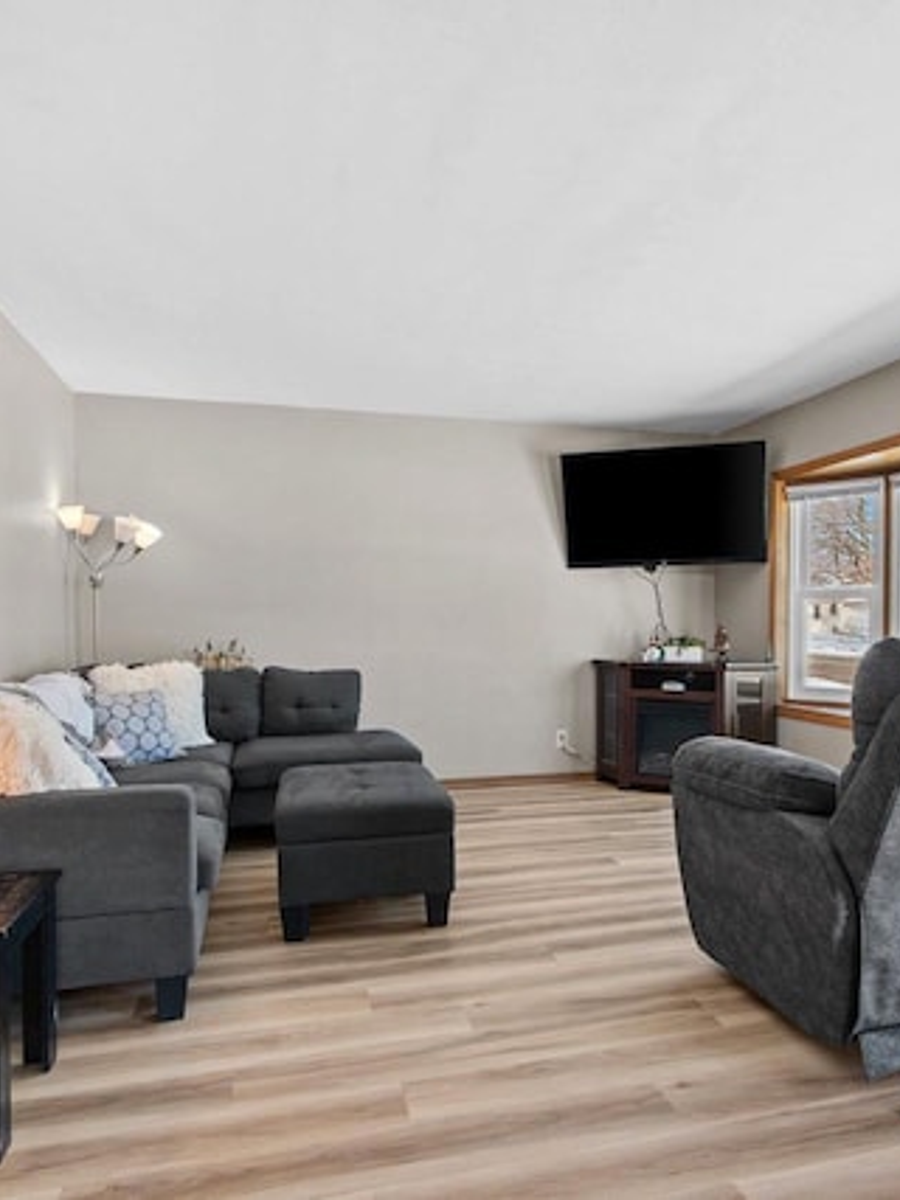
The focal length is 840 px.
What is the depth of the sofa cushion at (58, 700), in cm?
324.2
